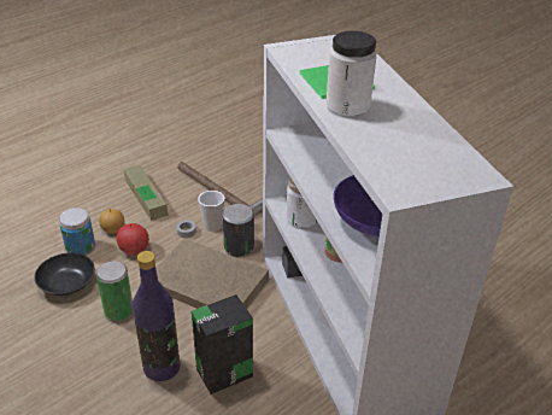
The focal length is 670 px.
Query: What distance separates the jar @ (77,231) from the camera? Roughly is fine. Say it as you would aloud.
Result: One hundred fifty-six centimetres.
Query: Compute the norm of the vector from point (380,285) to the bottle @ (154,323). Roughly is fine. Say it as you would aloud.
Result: Forty-six centimetres.
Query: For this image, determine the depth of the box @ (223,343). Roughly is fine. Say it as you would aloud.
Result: One hundred twenty-three centimetres.
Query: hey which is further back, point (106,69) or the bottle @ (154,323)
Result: Point (106,69).
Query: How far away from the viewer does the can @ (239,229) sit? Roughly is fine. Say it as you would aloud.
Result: One hundred fifty-six centimetres.
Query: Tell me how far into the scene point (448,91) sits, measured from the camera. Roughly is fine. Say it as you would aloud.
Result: Two hundred twenty-nine centimetres.
